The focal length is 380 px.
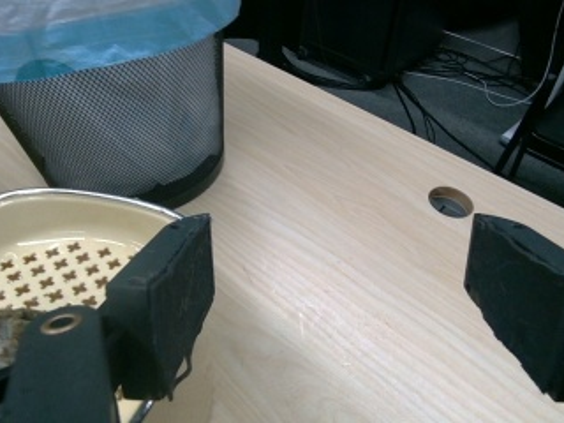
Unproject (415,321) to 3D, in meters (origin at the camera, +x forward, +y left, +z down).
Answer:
(0.313, -0.111, 0.092)

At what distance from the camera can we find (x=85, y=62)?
0.724 ft

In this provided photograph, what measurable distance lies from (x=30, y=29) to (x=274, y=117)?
0.332 meters

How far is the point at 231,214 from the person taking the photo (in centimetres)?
39.1

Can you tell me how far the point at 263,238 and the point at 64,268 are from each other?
0.603 feet

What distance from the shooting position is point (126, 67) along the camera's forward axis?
28.6cm

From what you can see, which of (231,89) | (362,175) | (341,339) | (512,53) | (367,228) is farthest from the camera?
(512,53)

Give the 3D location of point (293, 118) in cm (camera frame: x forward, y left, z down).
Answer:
(51.5, -1.6, -12.4)

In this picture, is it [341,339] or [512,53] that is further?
[512,53]

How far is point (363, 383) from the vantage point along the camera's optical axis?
0.912 feet

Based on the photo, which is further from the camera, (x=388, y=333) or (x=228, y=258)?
(x=228, y=258)

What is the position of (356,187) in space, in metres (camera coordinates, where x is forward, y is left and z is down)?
(0.424, -0.084, -0.027)

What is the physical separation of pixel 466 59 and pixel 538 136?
141.6cm

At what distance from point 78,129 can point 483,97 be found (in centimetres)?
194.7

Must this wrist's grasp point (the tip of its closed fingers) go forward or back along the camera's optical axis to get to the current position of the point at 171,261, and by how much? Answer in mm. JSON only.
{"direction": "back", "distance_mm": 36}

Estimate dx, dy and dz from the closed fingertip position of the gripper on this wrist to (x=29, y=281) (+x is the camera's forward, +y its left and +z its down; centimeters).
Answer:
(10.0, 15.0, 3.1)

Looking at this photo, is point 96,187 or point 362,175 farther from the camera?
point 362,175

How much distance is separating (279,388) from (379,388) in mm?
73

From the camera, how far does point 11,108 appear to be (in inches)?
12.33

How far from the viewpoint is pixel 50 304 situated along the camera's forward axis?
0.665ft

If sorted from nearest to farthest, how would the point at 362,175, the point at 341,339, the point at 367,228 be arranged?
the point at 341,339, the point at 367,228, the point at 362,175

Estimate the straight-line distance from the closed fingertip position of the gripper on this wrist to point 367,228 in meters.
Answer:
0.281

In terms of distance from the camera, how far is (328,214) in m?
0.394

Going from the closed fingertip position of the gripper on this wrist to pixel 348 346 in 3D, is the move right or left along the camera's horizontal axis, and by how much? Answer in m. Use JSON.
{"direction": "right", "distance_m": 0.036}

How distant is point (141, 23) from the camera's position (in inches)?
8.62

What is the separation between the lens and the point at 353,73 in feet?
6.024

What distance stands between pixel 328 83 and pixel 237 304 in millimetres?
1679
